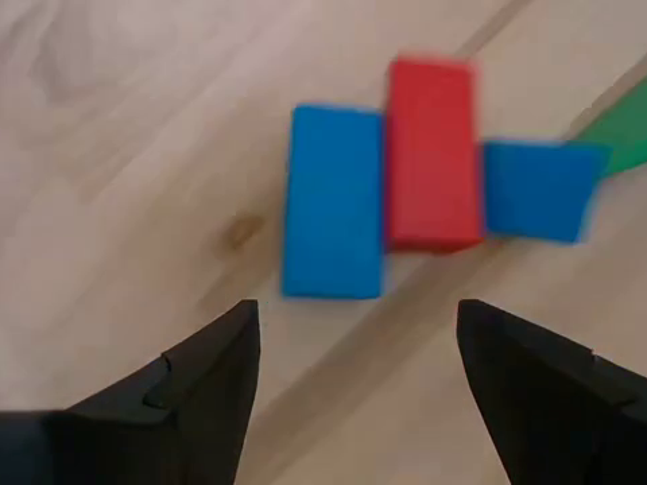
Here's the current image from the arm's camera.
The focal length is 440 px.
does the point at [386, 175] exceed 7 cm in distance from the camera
yes

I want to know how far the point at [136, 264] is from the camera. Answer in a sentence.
Its depth is about 14.2 cm.

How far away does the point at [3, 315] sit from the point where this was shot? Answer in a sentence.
It's 13.9 cm away.

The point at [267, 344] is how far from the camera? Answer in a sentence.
I'd estimate 15.7 cm.

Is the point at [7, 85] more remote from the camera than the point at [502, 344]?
yes

